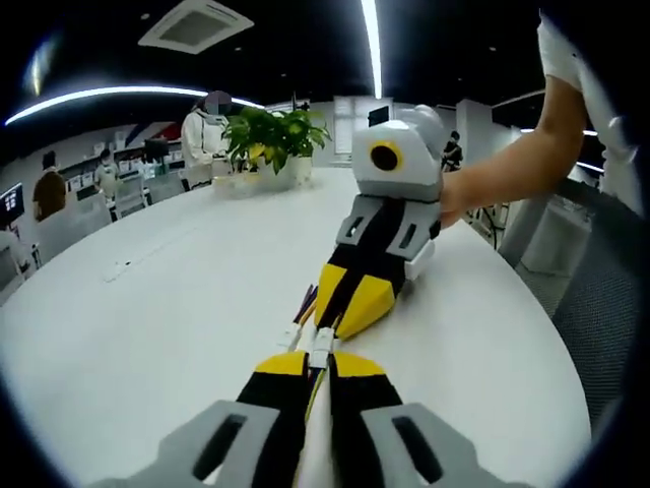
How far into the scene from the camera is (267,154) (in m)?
0.585

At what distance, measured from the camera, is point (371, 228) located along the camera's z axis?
17.8 cm

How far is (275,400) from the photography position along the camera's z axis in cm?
6.0

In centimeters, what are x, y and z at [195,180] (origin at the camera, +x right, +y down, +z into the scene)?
(-88.5, -50.4, 125.0)

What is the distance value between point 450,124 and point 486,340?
19.023 feet

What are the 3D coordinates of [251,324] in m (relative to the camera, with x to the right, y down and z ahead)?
(-0.057, 0.058, 0.160)

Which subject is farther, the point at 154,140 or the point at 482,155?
the point at 482,155

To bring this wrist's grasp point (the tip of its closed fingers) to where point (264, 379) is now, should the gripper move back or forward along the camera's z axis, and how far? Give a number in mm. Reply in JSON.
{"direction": "back", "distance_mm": 53}

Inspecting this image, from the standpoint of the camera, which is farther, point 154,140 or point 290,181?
point 154,140

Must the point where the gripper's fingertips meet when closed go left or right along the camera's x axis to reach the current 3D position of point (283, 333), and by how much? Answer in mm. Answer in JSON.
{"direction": "left", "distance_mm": 24}

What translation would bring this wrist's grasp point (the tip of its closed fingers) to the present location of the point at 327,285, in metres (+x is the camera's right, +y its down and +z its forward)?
(0.006, -0.027, 0.030)

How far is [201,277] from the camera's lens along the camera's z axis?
0.732ft

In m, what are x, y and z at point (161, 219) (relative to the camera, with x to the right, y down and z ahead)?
(-0.471, -0.099, 0.497)

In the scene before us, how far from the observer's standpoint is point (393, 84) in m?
3.473

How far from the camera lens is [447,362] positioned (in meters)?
0.118

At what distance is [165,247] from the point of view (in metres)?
0.308

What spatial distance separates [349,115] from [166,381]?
585.7 cm

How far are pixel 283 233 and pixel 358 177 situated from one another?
0.620 feet

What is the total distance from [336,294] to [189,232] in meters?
0.359

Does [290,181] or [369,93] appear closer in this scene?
[290,181]

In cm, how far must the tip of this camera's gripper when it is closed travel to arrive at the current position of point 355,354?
3.4

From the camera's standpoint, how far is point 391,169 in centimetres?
15.6

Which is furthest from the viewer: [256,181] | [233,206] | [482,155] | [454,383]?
[482,155]

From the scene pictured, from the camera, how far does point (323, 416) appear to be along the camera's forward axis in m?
0.094

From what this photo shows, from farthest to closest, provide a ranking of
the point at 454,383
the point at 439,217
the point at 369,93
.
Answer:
the point at 369,93
the point at 439,217
the point at 454,383

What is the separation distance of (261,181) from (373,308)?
64.9cm

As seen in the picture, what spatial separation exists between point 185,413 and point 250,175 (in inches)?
27.16
